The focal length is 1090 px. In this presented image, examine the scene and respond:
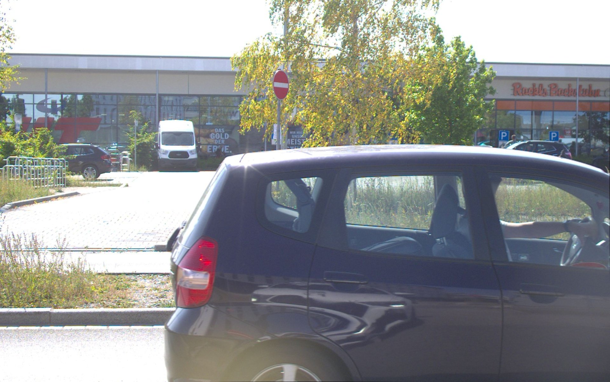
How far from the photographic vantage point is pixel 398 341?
5053mm

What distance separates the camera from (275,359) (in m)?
5.10

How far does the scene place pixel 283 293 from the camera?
16.7ft

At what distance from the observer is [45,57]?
2475 inches

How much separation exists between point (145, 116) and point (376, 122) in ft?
153

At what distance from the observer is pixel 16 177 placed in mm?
31444

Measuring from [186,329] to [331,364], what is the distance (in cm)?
70

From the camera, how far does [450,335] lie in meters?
5.02

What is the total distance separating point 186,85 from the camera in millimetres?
68256

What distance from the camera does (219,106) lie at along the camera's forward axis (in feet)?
225

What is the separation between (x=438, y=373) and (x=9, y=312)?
472 centimetres

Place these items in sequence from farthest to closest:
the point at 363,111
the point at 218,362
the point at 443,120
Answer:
the point at 443,120
the point at 363,111
the point at 218,362

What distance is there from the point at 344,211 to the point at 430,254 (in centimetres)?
126

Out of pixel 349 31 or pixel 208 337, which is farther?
pixel 349 31

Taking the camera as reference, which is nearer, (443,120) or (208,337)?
(208,337)

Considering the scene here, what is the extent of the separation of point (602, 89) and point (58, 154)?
141ft

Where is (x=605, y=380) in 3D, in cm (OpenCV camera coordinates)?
(140, 89, 506)

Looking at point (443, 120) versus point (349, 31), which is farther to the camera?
point (443, 120)

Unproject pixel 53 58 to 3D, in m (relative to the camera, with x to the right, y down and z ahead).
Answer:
(-14.45, -7.40, 62.94)

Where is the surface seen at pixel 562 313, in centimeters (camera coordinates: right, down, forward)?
(121, 59, 509)

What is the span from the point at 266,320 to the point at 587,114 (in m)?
64.1

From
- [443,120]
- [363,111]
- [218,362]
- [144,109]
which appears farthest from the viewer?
[144,109]

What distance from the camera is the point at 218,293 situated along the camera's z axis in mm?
5104
